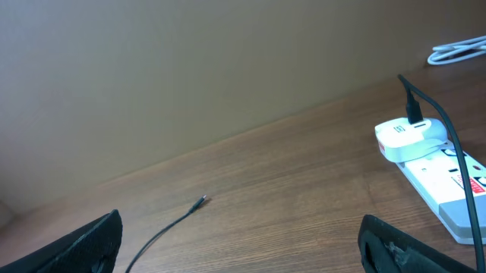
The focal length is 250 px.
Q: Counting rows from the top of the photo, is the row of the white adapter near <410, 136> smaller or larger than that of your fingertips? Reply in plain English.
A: The row number is smaller for the white adapter near <410, 136>.
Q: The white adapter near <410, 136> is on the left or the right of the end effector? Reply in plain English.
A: I'd say right.
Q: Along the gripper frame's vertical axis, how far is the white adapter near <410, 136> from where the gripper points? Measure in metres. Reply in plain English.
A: The gripper should go 0.049 m down.
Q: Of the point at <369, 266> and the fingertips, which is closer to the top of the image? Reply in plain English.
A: The fingertips are closer to the top edge than the point at <369, 266>.
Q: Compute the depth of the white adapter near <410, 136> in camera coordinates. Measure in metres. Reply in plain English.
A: 0.286 m from the camera.
